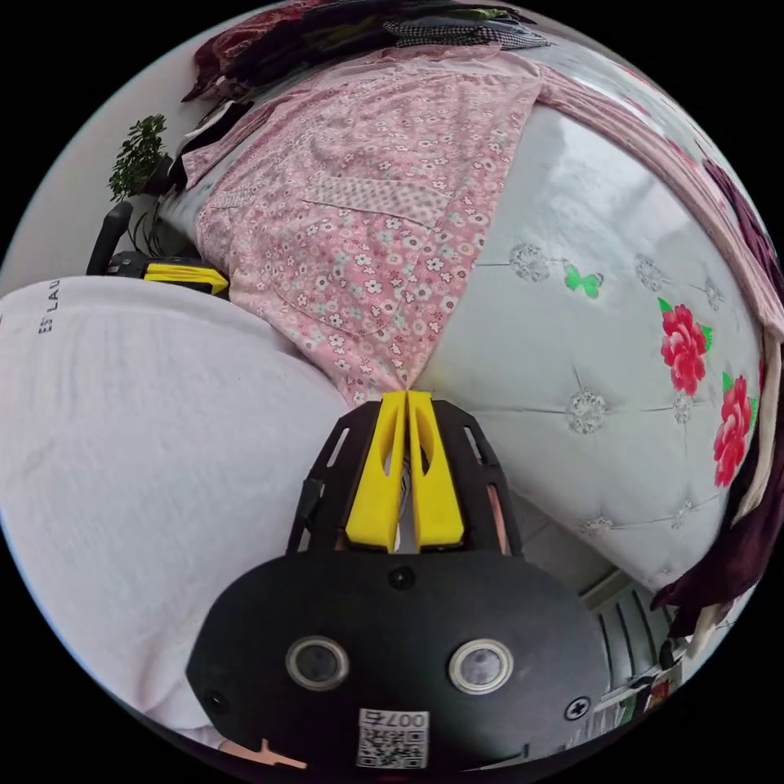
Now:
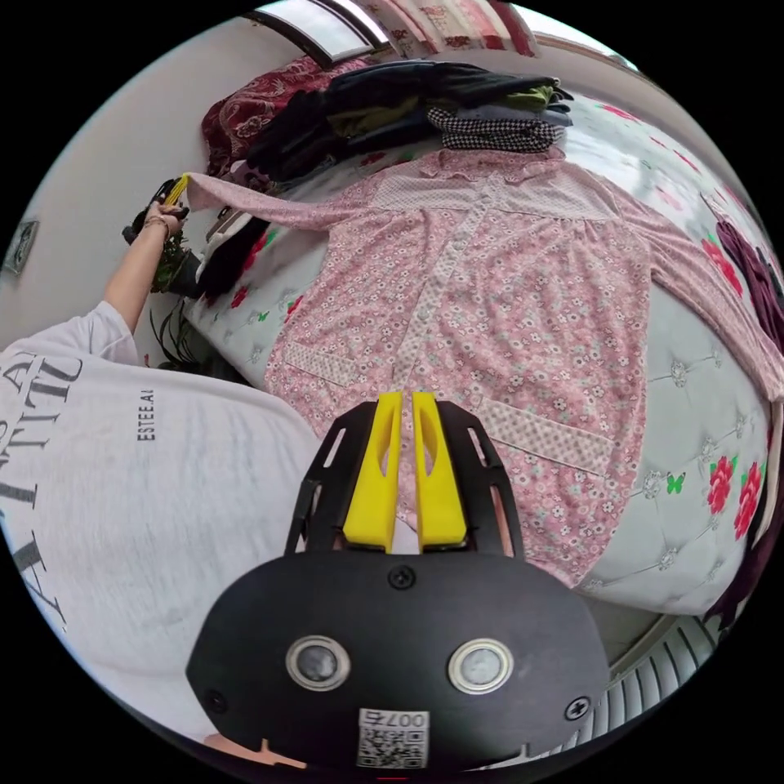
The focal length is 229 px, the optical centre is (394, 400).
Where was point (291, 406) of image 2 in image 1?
[206, 235]
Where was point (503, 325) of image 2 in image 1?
[358, 131]
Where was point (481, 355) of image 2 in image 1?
[330, 152]
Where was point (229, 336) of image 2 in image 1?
[185, 207]
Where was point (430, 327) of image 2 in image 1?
[303, 146]
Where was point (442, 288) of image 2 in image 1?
[323, 122]
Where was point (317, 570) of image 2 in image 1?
on the gripper
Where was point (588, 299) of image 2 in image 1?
[455, 108]
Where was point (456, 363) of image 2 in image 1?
[312, 163]
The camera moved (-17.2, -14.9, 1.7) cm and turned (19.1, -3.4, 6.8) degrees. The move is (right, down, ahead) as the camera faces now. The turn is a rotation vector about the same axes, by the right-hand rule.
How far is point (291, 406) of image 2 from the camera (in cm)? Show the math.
In image 1: (206, 235)
Lens distortion: too large to triangulate
Estimated depth ≈ 31.7 cm
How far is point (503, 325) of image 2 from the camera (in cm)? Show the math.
In image 1: (358, 131)
Lens distortion: too large to triangulate
Estimated depth ≈ 21.4 cm
